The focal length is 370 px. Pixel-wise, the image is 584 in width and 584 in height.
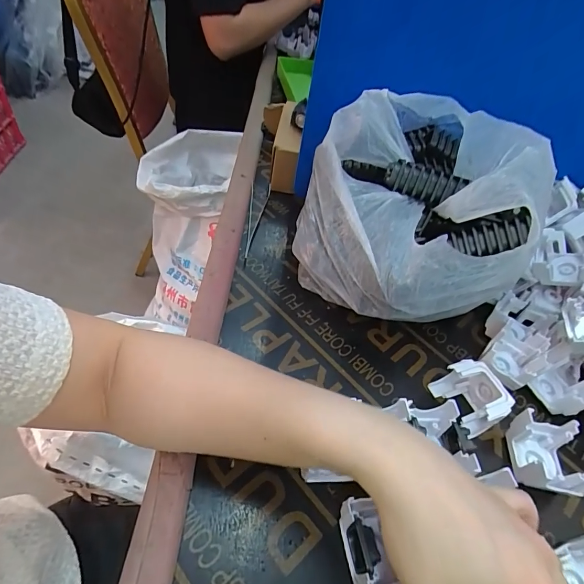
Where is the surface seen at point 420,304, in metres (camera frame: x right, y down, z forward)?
(0.109, 0.010, 0.318)

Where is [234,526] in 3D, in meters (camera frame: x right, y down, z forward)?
(-0.041, 0.167, 0.266)

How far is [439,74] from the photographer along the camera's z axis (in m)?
0.61

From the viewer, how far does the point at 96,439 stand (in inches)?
16.03

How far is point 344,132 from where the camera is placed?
1.193 feet

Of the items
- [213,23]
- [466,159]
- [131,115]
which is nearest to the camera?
[466,159]

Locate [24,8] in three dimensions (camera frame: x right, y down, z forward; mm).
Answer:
(-1237, -1312, 1729)

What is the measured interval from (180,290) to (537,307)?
75.5 centimetres

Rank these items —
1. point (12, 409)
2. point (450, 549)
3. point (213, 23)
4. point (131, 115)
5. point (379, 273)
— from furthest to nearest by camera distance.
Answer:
point (131, 115), point (213, 23), point (379, 273), point (12, 409), point (450, 549)

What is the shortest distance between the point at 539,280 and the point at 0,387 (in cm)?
47.3

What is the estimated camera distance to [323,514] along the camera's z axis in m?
0.28

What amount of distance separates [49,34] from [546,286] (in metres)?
2.33

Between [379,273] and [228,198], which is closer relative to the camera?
[379,273]

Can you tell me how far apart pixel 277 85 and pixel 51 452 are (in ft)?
2.56

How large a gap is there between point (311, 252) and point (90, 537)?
14.60 inches

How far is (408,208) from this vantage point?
34.9cm

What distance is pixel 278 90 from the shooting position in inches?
32.40

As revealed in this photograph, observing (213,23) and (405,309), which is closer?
(405,309)

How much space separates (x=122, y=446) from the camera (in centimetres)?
42.6

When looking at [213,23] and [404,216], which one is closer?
[404,216]

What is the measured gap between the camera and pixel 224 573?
24.7 cm

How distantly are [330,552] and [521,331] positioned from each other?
303mm

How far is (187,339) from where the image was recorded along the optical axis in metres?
0.29
